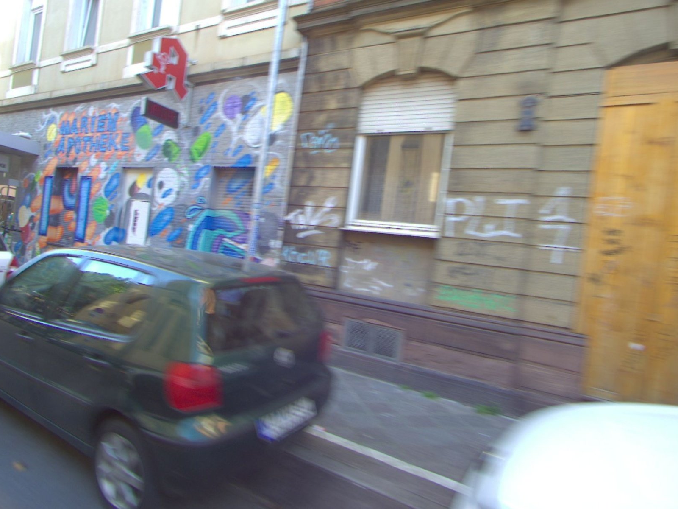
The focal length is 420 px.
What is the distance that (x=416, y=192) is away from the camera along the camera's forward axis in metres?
5.99

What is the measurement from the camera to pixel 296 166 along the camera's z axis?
6176 mm

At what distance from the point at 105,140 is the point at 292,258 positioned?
222 inches

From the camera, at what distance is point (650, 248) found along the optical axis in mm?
4261

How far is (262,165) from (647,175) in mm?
4646

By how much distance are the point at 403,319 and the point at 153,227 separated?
208 inches

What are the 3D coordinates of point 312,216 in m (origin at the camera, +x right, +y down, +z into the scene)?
(-0.38, -0.52, 6.02)

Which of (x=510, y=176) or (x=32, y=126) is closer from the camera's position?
(x=510, y=176)

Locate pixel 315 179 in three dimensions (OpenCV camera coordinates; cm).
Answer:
(-35, -104, 603)

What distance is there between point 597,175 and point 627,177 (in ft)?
0.85

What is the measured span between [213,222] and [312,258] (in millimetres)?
2376

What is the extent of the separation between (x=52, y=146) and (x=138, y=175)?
332 centimetres

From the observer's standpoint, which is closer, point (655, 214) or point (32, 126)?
point (655, 214)

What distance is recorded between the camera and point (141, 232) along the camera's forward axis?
8.28m

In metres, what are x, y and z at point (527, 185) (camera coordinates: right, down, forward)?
(2.08, -0.72, 4.74)

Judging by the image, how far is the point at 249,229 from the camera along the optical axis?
6800 millimetres

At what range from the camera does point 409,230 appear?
553cm

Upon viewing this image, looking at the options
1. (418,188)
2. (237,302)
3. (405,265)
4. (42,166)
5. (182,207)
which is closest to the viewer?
(237,302)

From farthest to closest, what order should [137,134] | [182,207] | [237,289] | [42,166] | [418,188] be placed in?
[42,166], [137,134], [182,207], [418,188], [237,289]

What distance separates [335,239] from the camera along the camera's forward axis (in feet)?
19.0

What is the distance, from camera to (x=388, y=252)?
18.2 ft

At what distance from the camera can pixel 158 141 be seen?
7.98 metres

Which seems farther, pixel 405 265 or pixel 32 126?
pixel 32 126
